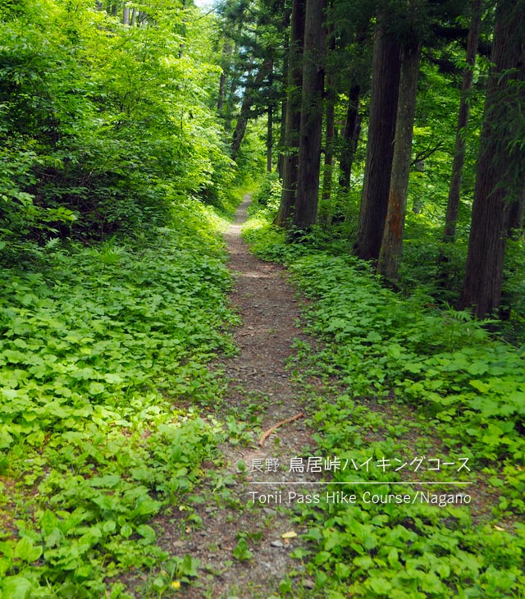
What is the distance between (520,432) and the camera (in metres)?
3.82

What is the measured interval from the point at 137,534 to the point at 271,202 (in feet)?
71.7

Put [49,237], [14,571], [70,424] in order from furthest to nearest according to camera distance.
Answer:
[49,237]
[70,424]
[14,571]

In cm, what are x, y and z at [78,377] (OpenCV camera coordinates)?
(-172, 73, 399)

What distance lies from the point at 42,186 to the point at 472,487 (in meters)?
8.62

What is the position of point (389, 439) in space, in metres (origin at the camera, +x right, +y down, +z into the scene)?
(1.12, 1.24, 3.78)

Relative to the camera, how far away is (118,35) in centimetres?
1303

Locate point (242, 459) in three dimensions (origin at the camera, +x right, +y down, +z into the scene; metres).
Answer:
(-0.17, 1.36, 3.64)

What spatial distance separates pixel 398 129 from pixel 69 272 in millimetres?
6168

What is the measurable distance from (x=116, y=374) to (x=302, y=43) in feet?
44.3

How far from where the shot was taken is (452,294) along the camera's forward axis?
332 inches

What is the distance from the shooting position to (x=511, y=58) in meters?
6.37

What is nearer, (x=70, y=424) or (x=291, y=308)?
(x=70, y=424)

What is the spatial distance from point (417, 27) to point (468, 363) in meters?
5.73

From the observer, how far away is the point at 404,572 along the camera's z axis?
2459 millimetres

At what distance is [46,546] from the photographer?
246 centimetres

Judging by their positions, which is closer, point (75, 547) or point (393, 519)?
point (75, 547)

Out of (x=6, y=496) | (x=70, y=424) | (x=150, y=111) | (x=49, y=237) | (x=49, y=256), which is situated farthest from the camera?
(x=150, y=111)

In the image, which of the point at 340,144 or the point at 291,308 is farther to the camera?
the point at 340,144

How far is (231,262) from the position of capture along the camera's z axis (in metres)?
11.5

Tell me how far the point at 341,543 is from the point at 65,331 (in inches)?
138

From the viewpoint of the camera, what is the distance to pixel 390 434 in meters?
3.97

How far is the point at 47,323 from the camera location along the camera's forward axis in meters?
4.70
